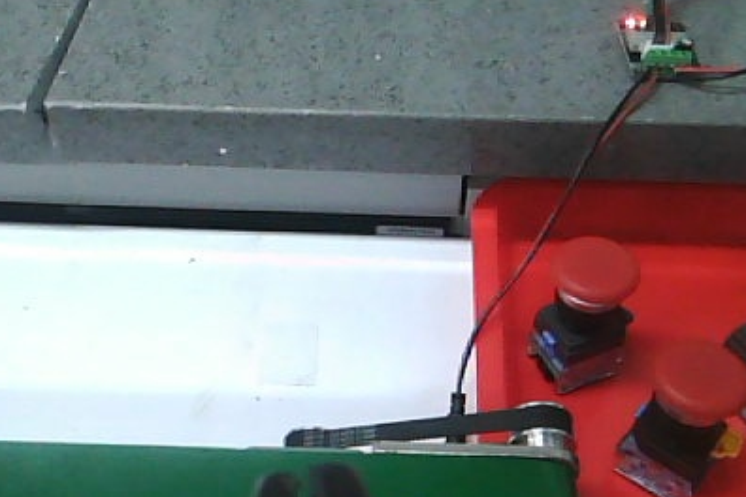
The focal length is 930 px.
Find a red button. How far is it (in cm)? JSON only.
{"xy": [705, 384], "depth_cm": 36.3}
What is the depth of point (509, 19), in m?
0.506
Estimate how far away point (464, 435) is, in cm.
37.3
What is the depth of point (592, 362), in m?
0.441
